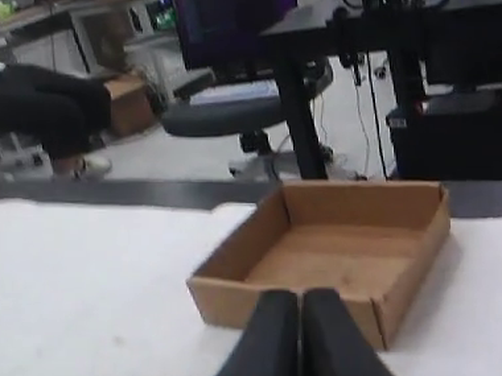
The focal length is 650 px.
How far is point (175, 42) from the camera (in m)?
2.42
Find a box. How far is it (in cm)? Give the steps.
Pixel: (366, 240)
Opposite edges: (226, 239), (429, 269)
Size in pixels = √((429 - 226)² + (269 - 239)²) = 205 px
Real size ≈ 16.8 cm
Distance from the camera = focal length · real size / size in pixels = 650 · 16.8 / 205 = 53.3 cm
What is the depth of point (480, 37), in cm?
126.8
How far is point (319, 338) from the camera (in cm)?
9.7
